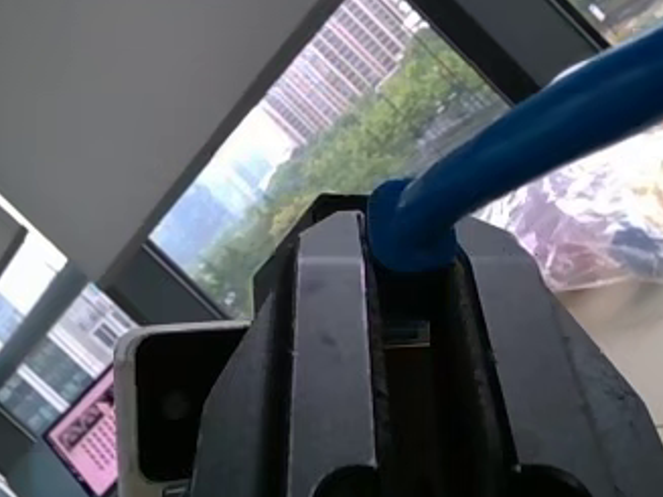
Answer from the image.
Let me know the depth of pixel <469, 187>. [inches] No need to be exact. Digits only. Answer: 3
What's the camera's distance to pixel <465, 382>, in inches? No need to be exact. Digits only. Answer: 3
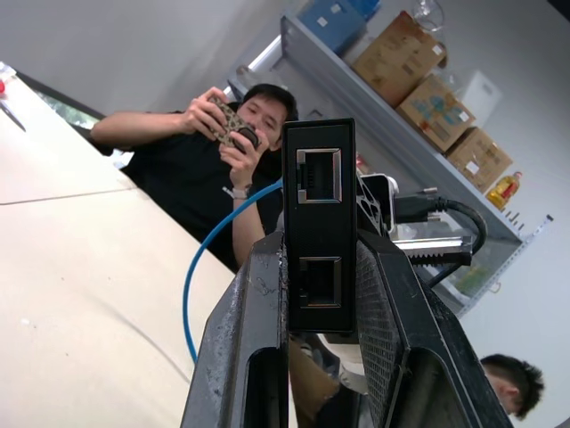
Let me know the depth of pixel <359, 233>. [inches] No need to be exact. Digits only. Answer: 4
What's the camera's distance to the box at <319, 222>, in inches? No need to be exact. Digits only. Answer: 4
